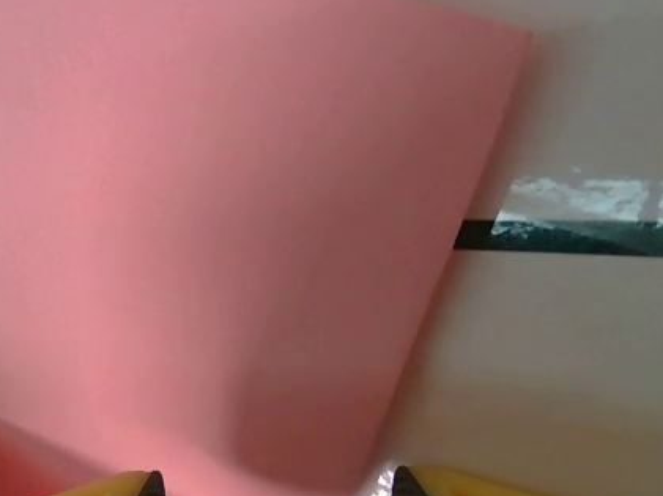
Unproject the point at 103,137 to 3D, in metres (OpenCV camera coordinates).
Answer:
(-0.041, -0.020, 0.108)

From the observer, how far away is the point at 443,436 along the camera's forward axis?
0.295 ft

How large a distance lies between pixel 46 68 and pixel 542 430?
10.2 cm

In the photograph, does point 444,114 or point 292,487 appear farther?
point 292,487

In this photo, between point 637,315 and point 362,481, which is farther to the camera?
point 362,481

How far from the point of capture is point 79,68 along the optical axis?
10.7 centimetres

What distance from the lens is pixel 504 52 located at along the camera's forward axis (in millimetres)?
77

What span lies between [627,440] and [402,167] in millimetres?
43

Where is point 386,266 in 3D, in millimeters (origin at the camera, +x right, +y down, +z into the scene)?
(8, 3, 89)

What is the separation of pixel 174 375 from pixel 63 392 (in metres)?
0.033

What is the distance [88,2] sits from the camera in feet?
0.340

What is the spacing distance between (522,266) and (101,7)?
7.9 cm

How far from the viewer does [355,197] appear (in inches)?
3.50

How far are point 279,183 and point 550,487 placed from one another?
0.056m

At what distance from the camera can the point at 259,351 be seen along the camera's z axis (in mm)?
101

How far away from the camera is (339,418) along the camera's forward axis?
0.097m

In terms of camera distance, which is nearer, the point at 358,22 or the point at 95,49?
the point at 358,22

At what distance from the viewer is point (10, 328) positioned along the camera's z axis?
13.0 cm

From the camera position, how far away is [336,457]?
9.9 centimetres

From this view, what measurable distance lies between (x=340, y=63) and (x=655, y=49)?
0.121 ft

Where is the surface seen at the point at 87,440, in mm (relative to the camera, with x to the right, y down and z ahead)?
(-52, 41, 126)
